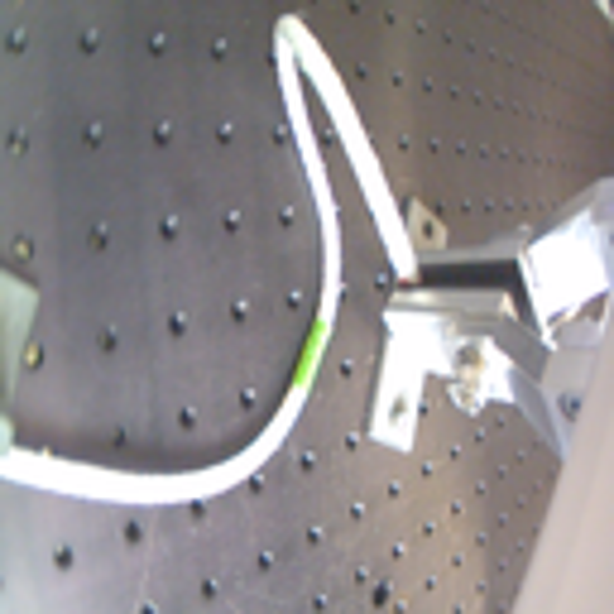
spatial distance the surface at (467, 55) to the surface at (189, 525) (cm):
25
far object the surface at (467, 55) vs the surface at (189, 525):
surface at (467, 55)
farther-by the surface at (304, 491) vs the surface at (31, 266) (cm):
6
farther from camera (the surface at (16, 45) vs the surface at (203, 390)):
surface at (203, 390)
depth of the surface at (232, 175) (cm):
18
